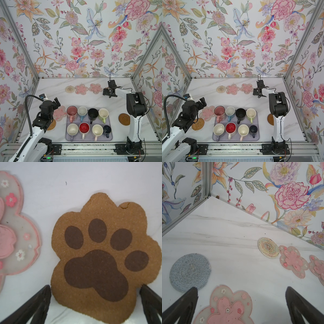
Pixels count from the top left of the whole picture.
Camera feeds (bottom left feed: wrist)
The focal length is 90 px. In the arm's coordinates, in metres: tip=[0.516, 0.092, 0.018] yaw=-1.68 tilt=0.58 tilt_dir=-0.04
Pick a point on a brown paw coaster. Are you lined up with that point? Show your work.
Brown paw coaster: at (105, 251)
Where the gripper would land: (93, 290)
Gap right in the image: about 0.014 m
Gap up in the image: about 0.038 m
Image right, in the arm's axes = (cos(yaw), sin(yaw)) = (cos(-1.68), sin(-1.68)) = (-0.109, -0.994)
Image up, in the arm's axes = (-sin(yaw), cos(yaw)) = (0.994, -0.109)
Move = gap right * image right + gap up * image up = 0.014 * (-0.109, -0.994) + 0.038 * (0.994, -0.109) = (0.036, -0.018) m
Target = tip + move = (0.516, 0.092) + (0.036, -0.018) = (0.552, 0.074) m
Distance to move = sqrt(0.036^2 + (-0.018)^2) = 0.040 m
Lined up (within 0.02 m)? 0.040 >= 0.02, so no
